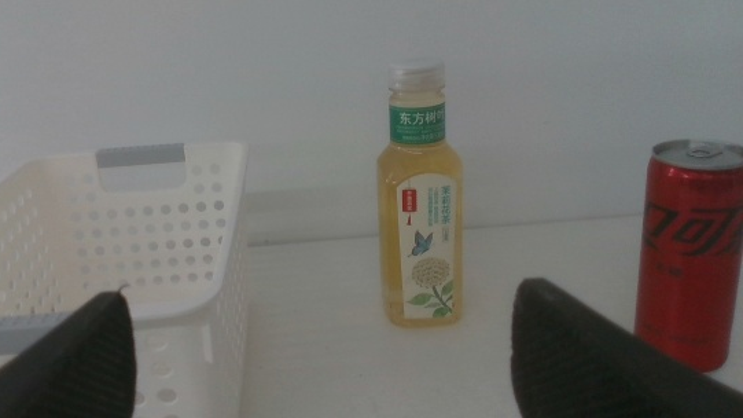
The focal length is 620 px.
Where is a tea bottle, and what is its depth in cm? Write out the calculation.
Pixel: (422, 198)
Opposite edges: (378, 195), (462, 195)
Size in the image = 462 - 378 = 84 px
Real size: about 6.0 cm
Depth = focal length * real size / size in the image = 620 * 6.0 / 84 = 44.3 cm
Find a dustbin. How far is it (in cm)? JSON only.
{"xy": [161, 260], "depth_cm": 54.5}
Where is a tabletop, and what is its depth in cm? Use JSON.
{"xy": [317, 282], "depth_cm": 58.0}
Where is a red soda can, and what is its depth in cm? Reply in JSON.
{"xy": [688, 253], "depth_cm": 37.7}
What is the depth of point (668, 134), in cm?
63.3
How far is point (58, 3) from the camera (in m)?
0.572
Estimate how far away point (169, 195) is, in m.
0.525
